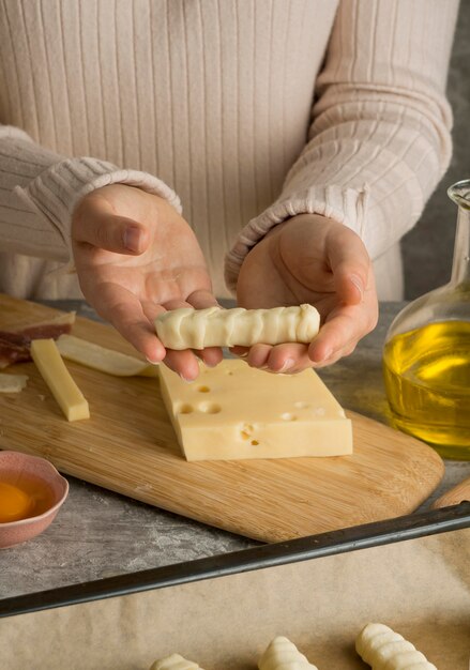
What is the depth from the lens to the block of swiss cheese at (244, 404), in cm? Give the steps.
Edge pixels: (168, 415), (343, 409)
Real span across the line of sight ≈ 12.4 cm
Span in the image = √((343 - 168)² + (415 - 409)²) = 175 px
Focal length ≈ 1670 px
Distance from the camera = focal length × real span / span in the image = 1670 × 12.4 / 175 = 118.3 cm
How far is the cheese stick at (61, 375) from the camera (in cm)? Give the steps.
Edge pixels: (38, 339), (82, 420)
Real span across the line of sight ≈ 7.0 cm
Span in the image = √((82 - 38)² + (420 - 339)²) = 92 px
Distance from the camera = focal length × real span / span in the image = 1670 × 7.0 / 92 = 127.1 cm
